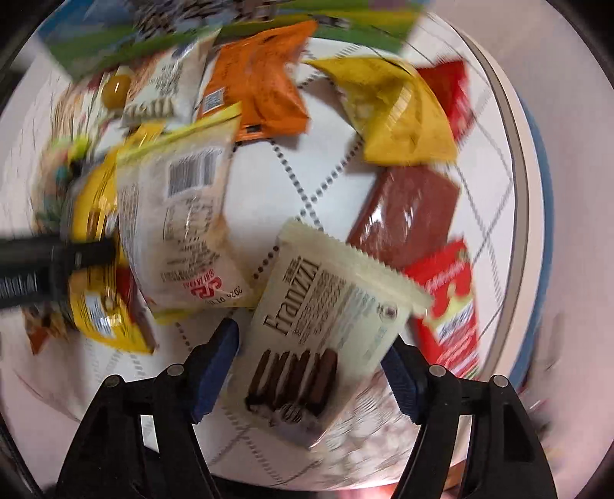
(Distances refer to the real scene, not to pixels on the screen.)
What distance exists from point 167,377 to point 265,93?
0.138m

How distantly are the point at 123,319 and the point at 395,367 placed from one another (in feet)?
0.495

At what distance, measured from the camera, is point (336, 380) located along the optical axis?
3.62 inches

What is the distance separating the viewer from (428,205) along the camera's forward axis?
0.124 metres

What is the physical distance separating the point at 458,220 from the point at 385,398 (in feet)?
0.413

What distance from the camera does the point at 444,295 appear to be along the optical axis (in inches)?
4.85

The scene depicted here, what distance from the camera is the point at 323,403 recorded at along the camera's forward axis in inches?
3.53

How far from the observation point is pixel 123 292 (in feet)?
0.356

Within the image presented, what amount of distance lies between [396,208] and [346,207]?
0.030 metres

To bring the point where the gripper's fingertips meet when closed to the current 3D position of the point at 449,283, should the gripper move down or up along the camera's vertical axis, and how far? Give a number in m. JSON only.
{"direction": "up", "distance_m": 0.023}

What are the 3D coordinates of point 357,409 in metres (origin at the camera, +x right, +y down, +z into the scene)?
(0.034, 0.099, 0.132)

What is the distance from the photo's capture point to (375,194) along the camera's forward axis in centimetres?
12.1

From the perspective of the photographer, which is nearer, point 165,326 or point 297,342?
point 297,342

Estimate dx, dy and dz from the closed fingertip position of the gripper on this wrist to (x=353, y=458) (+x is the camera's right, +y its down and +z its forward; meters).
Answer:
(0.036, 0.121, 0.008)

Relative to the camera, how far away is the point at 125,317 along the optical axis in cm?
11.0

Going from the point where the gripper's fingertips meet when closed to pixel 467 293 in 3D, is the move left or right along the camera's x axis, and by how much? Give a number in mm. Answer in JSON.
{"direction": "right", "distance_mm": 102}

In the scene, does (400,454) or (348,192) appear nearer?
(348,192)

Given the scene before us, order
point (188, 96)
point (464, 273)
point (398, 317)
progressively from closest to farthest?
point (398, 317), point (188, 96), point (464, 273)

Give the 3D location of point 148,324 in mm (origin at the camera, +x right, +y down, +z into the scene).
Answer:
(-101, 41, 123)

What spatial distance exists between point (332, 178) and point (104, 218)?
5.03 inches

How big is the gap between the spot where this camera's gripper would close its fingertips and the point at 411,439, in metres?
0.136

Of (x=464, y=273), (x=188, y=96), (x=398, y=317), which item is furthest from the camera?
(x=464, y=273)

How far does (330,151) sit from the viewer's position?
0.382 feet

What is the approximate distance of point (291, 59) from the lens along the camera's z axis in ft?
0.339

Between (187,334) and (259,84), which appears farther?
(187,334)

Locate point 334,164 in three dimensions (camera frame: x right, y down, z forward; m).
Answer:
(0.015, -0.050, 0.117)

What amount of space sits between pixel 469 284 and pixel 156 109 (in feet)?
0.758
